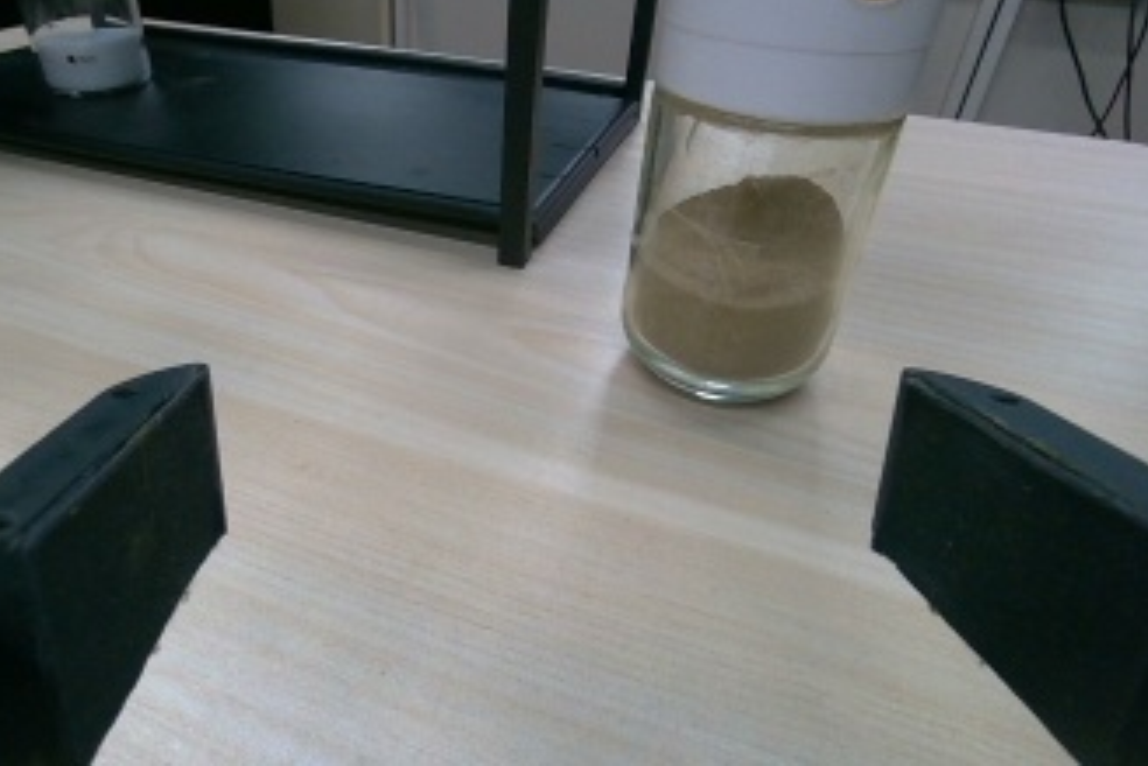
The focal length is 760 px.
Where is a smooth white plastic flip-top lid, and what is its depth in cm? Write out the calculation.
Position in the image: (803, 5)
Edges: (659, 26), (932, 26)
Apparent size = 932 - 659 = 273 px
Real size ≈ 5.7 cm
Depth = focal length × real size / apparent size = 760 × 5.7 / 273 = 15.9 cm
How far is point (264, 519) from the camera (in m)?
0.17
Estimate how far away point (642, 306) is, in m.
0.21
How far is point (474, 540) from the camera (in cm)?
17.2
